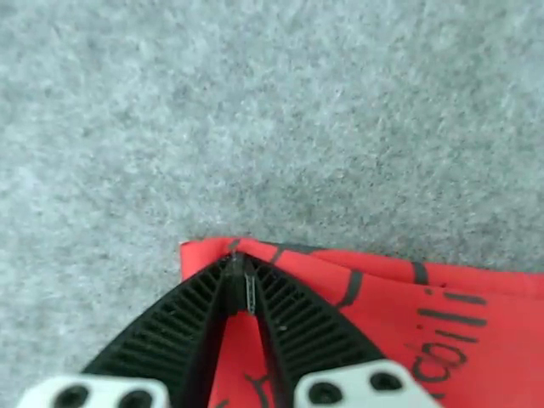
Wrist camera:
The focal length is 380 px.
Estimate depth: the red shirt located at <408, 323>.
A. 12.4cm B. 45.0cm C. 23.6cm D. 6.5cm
A
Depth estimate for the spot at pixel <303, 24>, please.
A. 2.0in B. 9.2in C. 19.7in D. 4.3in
D
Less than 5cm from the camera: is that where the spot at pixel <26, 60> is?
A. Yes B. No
B
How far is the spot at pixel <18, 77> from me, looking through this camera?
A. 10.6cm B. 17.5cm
A
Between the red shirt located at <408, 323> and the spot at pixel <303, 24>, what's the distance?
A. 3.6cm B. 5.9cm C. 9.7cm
C
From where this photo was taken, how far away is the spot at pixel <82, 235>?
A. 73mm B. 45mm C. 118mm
C
